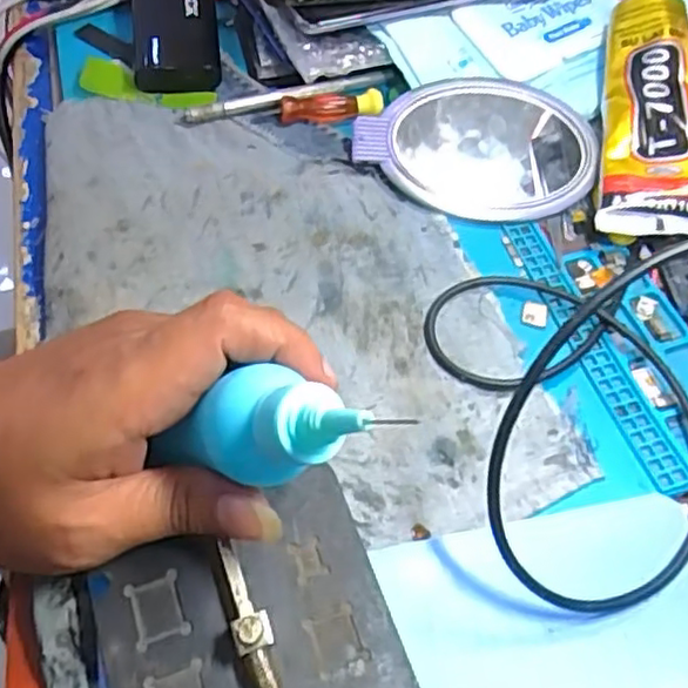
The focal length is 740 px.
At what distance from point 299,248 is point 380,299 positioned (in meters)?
0.045

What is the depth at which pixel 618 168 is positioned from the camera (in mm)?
358

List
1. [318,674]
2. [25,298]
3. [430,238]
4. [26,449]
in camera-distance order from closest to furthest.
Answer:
1. [26,449]
2. [318,674]
3. [25,298]
4. [430,238]

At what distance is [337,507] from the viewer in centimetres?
27.2

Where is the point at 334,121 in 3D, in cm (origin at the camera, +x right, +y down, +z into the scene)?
(-0.5, -11.9, 38.5)

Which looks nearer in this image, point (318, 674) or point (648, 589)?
point (318, 674)

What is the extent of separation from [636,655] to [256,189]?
0.241 m

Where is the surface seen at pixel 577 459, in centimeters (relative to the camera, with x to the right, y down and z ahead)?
(8.9, 4.2, 30.2)

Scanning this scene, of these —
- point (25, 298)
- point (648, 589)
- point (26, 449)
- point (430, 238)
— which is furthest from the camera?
point (430, 238)

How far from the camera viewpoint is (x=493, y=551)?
0.281 metres

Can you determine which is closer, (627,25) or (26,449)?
(26,449)

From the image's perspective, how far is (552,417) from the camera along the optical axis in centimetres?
30.7

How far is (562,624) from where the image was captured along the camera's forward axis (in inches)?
10.75

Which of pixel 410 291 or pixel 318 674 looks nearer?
pixel 318 674

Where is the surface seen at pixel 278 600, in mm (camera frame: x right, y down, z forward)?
(-22, 81, 257)

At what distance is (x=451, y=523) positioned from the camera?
0.938 feet

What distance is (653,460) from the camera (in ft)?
1.006

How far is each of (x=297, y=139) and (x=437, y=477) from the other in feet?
0.613

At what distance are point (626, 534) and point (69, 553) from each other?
0.627 ft

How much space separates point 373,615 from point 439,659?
0.025 meters

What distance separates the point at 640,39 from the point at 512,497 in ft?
0.820

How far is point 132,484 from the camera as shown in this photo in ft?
0.784

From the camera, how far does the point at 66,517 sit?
0.227 meters
